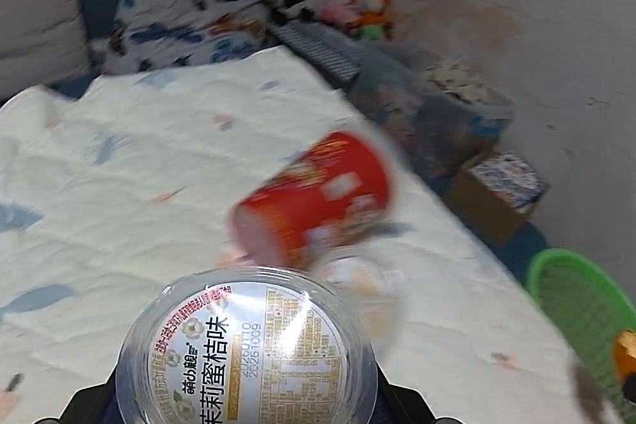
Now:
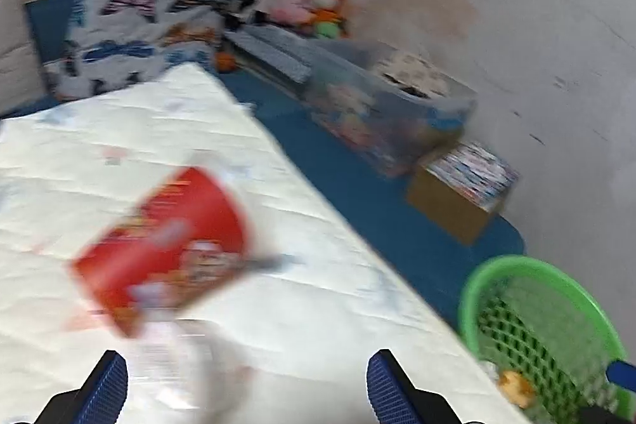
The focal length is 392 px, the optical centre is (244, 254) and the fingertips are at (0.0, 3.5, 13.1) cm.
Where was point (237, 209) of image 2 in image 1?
[386, 172]
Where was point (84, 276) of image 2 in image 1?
[257, 217]
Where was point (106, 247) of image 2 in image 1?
[277, 191]
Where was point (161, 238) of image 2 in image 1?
[332, 188]
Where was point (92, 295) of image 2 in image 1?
[264, 236]
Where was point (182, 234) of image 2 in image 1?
[349, 186]
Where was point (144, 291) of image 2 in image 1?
[316, 235]
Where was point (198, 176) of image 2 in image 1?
[349, 138]
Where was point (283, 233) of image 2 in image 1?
[400, 202]
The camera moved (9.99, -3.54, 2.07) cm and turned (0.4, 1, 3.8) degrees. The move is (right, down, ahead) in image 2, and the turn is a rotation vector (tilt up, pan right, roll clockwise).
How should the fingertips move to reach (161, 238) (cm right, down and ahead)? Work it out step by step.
In image 1: (332, 188)
Lens distortion: small
Without the rotation = (332, 188) rotated by (-0.4, -1, -3.8) degrees = (320, 186)
Disparity in x = 320 - 161 = 159 px
Pixels from centre = 320 - 244 = 76 px
Depth = (focal length * move right - pixels from centre * move ahead) / disparity = (392 * 9.99 - 76 * 2.07) / 159 = (3916.08 - 157.32) / 159 = 3758.76 / 159 = 23.6 cm
Right of the camera = (x - centre x) * depth / focal length = (161 - 244) * 23.6 / 392 = -5.0 cm
Down from the camera = (y - centre y) * depth / focal length = (238 - 254) * 23.6 / 392 = -1.0 cm
From the fingertips = (right, down, depth) - fingertips = (-5.0, -1.0, 23.6) - (0.0, 3.5, 13.1) = (-5.0, -4.5, 10.5) cm
Between the fingers? no
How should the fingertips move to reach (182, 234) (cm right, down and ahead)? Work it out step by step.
In image 1: (349, 186)
Lens distortion: small
Without the rotation = (349, 186) rotated by (-0.4, -1, -3.8) degrees = (337, 183)
Disparity in x = 337 - 182 = 155 px
Pixels from centre = 337 - 244 = 93 px
Depth = (focal length * move right - pixels from centre * move ahead) / disparity = (392 * 9.99 - 93 * 2.07) / 155 = (3916.08 - 192.51) / 155 = 3723.57 / 155 = 24.0 cm
Right of the camera = (x - centre x) * depth / focal length = (182 - 244) * 24.0 / 392 = -3.8 cm
Down from the camera = (y - centre y) * depth / focal length = (234 - 254) * 24.0 / 392 = -1.2 cm
From the fingertips = (right, down, depth) - fingertips = (-3.8, -1.2, 24.0) - (0.0, 3.5, 13.1) = (-3.8, -4.7, 10.9) cm
Between the fingers? no
